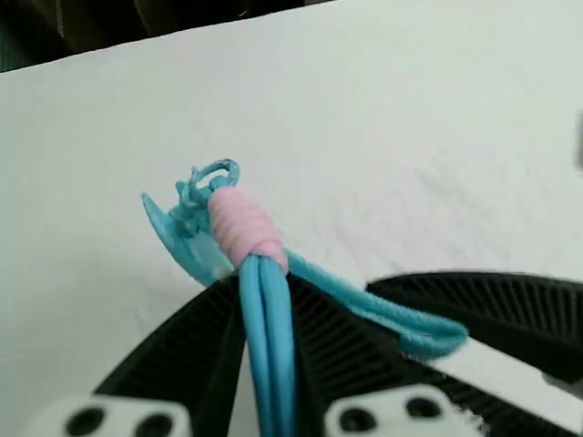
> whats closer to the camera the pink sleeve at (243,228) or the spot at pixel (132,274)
The pink sleeve at (243,228)
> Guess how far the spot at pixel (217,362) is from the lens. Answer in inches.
3.7 inches
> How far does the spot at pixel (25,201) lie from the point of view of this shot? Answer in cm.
42.7 centimeters
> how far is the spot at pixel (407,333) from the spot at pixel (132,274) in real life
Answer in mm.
306 millimeters
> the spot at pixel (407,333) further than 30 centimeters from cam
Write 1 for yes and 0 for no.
0
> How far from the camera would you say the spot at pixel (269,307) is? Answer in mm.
108 millimeters
